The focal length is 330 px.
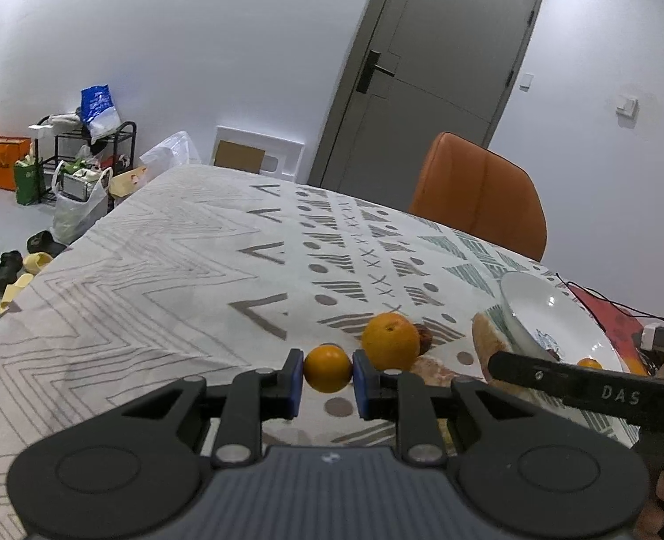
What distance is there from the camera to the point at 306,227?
0.371 metres

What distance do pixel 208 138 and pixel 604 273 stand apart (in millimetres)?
1849

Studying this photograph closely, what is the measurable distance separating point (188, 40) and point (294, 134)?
0.770 meters

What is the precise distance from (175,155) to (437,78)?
1.348 meters

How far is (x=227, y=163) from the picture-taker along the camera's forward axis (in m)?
1.550

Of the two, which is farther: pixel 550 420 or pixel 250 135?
pixel 250 135

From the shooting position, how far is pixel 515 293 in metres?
0.358

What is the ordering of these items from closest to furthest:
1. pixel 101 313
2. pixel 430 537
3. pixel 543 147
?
pixel 430 537, pixel 101 313, pixel 543 147

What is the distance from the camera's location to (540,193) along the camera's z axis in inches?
47.47

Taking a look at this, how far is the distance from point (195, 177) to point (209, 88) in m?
1.322

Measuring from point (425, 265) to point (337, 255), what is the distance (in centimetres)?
11.0

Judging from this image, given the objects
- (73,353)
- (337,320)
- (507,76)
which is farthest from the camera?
(507,76)

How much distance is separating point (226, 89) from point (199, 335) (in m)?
1.587

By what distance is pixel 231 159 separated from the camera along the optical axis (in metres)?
1.547

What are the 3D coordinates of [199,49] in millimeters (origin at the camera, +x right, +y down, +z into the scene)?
(-654, -1100, 1257)

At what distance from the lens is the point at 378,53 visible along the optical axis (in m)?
1.349

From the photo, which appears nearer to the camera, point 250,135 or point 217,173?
point 217,173

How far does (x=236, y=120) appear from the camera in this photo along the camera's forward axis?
1.491 m

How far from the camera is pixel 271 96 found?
1.447 m

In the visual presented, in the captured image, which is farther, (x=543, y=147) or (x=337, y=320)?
(x=543, y=147)

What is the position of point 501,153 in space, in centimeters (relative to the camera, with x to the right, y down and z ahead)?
(90.6, -62.8, 150.6)

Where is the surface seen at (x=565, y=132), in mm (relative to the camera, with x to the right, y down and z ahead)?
(1005, -601, 1057)

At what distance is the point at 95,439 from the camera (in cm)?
5.1
